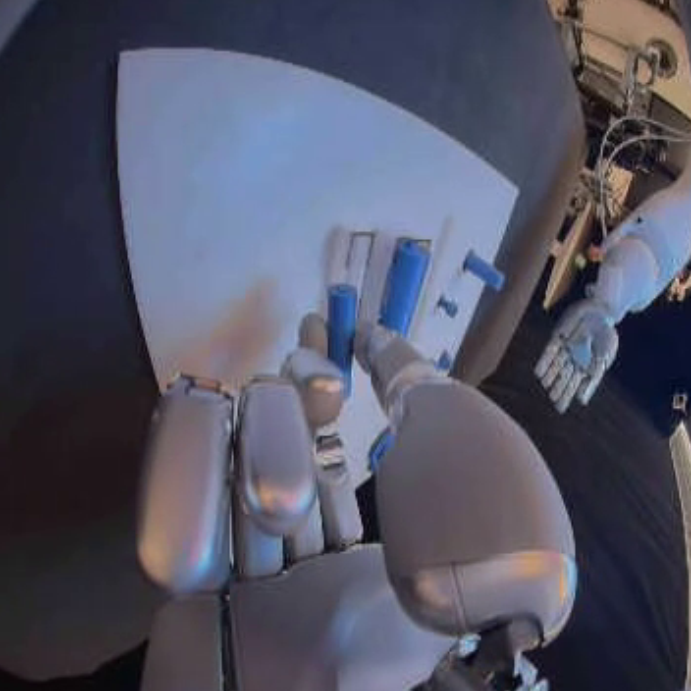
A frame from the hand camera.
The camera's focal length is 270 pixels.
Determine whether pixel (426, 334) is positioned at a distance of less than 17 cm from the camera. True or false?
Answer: False.
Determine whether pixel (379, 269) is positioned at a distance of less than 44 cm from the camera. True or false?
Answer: True.
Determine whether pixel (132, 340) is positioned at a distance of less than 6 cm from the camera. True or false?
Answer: False.
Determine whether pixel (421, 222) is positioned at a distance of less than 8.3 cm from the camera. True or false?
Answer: False.
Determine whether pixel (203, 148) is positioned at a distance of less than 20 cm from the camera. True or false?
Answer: True.
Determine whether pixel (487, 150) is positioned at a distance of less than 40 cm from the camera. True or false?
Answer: True.
